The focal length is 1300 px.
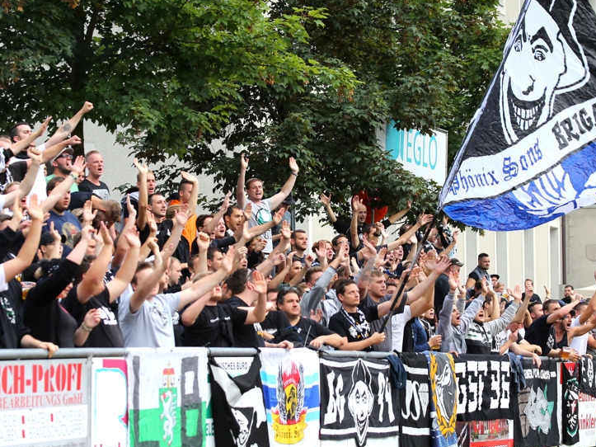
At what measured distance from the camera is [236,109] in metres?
19.3

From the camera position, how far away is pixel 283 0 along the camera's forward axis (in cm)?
2210

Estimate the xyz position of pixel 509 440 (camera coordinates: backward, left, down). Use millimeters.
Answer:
(-16754, -2748, 2818)

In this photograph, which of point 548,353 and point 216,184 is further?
point 216,184

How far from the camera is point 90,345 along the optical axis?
10.4 metres

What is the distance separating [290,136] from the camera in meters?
20.3

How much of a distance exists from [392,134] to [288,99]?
186 centimetres

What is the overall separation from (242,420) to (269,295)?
6.73ft

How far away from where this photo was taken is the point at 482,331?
16524 mm

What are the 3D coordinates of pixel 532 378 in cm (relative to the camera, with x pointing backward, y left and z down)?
(-1732, -315, 208)

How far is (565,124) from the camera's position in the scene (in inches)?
513

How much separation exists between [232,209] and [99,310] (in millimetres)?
5315

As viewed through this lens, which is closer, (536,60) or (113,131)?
(536,60)

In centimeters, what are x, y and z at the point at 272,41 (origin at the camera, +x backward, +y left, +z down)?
(-1764, 35, -247)

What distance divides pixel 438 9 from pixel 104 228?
1408 cm

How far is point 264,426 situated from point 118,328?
1.90m

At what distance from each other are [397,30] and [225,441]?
41.3ft

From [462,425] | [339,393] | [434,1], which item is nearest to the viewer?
[339,393]

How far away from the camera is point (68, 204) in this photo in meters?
12.3

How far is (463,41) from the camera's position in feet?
82.1

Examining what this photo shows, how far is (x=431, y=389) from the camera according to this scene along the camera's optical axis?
14.9m

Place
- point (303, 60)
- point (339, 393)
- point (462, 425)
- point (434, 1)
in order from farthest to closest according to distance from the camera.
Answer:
point (434, 1) → point (303, 60) → point (462, 425) → point (339, 393)

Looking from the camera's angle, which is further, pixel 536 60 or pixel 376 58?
pixel 376 58
